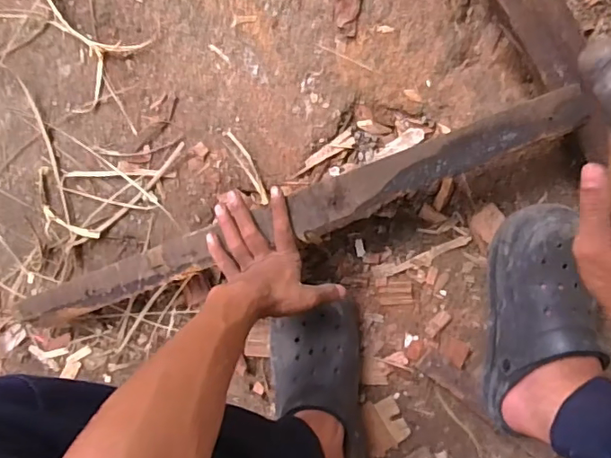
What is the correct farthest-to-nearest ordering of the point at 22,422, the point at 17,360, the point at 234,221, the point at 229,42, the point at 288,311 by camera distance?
the point at 17,360, the point at 229,42, the point at 234,221, the point at 288,311, the point at 22,422

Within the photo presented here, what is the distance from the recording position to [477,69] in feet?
2.099

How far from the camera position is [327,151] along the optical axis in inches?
26.58

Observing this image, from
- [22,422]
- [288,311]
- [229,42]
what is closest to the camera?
[22,422]

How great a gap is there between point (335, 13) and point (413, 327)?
0.401m

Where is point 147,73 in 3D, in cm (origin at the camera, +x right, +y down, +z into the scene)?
(-20.4, -20.2, 69.0)

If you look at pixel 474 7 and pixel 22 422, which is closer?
pixel 22 422

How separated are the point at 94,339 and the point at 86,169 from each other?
9.40 inches

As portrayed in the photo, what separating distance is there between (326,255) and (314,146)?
146mm

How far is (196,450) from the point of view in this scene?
0.323 m

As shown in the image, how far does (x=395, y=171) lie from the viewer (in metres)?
0.551

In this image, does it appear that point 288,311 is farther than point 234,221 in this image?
No

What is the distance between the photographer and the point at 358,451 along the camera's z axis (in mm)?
663

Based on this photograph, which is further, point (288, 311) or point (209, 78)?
point (209, 78)

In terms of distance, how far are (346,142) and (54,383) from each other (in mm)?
438

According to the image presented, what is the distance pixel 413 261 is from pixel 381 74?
236 mm

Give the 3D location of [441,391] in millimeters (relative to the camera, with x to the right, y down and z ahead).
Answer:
(175, 210, 685)

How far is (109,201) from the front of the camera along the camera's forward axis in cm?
70.6

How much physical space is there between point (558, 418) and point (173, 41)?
62.6 centimetres

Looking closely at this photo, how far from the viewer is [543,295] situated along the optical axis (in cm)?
56.5

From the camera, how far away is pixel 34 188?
0.732 metres

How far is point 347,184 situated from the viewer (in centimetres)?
56.5

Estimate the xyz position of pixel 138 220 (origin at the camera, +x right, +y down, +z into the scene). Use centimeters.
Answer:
(-22.3, -1.1, 71.4)
